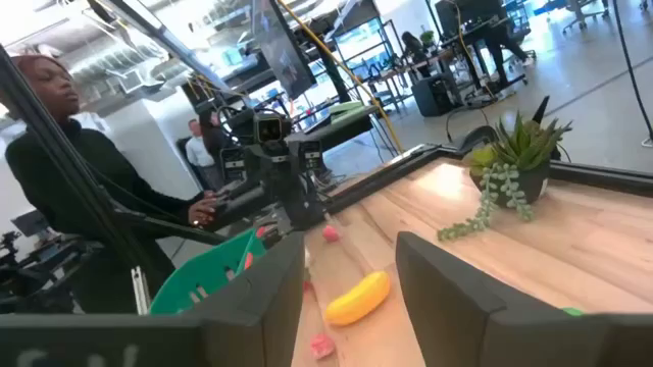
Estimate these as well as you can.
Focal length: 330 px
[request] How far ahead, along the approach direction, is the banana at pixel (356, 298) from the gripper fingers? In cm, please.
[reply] approximately 22.3 centimetres
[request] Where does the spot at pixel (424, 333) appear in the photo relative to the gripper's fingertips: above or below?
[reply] below
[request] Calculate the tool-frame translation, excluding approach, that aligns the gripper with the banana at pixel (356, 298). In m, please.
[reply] right by 0.028 metres, then down by 0.207 metres
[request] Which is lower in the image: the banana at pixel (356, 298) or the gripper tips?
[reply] the banana at pixel (356, 298)
